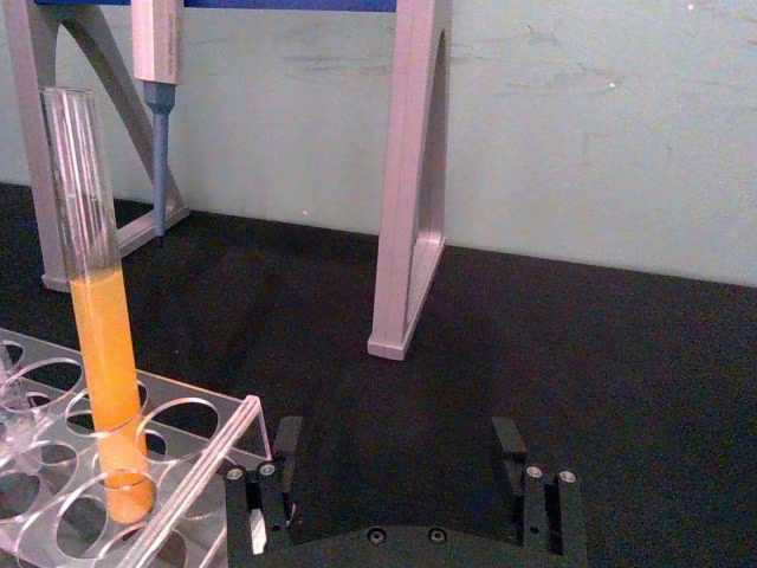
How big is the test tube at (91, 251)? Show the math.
Physical size: about 17.4 cm
Opposite edges: (68, 89), (130, 521)
Apparent size = sqrt((130 - 68)^2 + (521 - 89)^2) = 436 px
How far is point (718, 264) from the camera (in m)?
0.398
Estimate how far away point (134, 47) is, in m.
0.271
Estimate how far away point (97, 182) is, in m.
0.168
